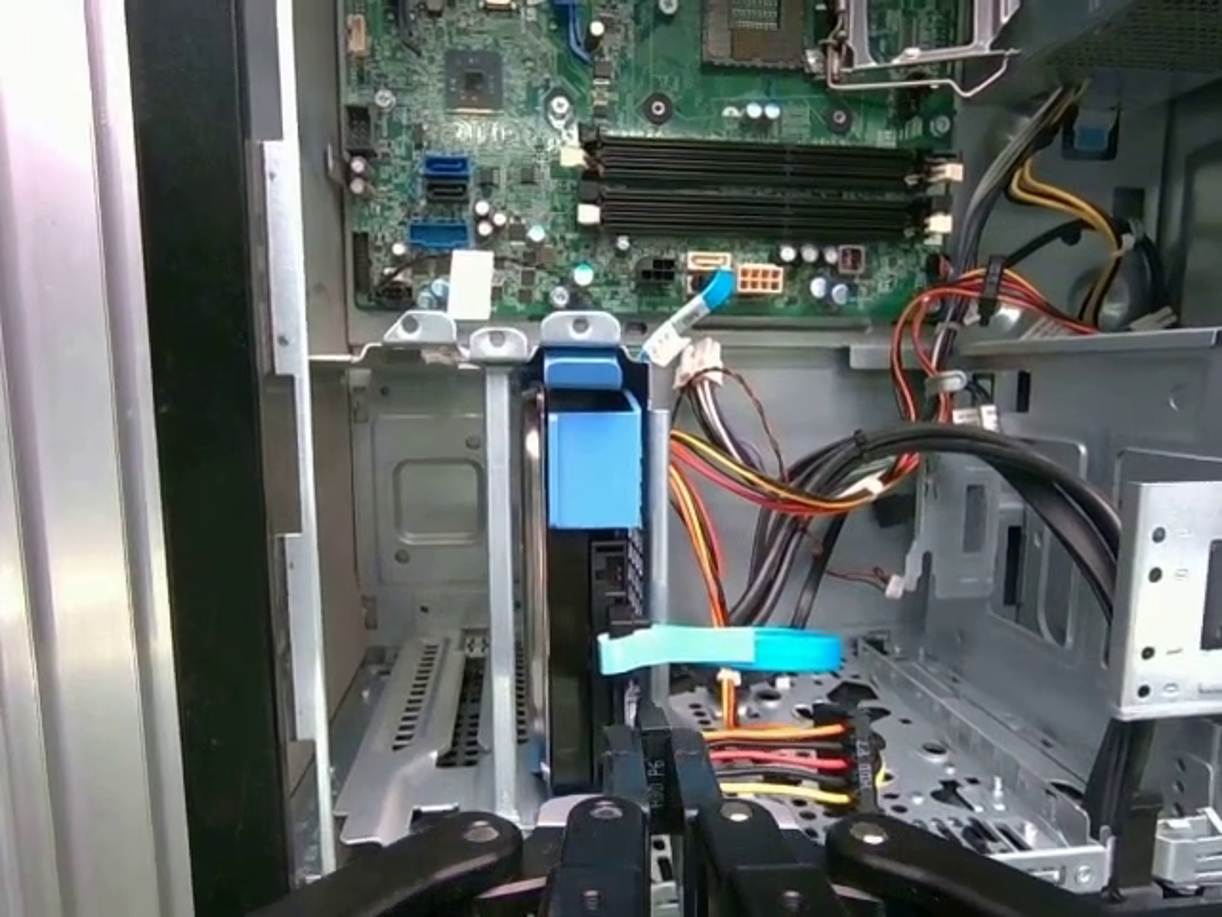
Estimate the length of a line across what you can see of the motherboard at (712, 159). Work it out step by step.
True span ~ 23.7 cm
Edge pixels: (346, 157), (945, 161)
Span in pixels = sqrt((945 - 346)**2 + (161 - 157)**2) = 599 px
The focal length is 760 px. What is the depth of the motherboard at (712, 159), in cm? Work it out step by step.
Distance = focal length * true span / span in pixels = 760 * 23.7 / 599 = 30.1 cm
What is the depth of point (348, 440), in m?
0.308
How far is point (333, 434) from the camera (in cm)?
28.2
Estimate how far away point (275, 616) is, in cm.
15.2
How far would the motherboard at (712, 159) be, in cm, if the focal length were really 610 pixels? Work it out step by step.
Distance = focal length * true span / span in pixels = 610 * 23.7 / 599 = 24.1 cm
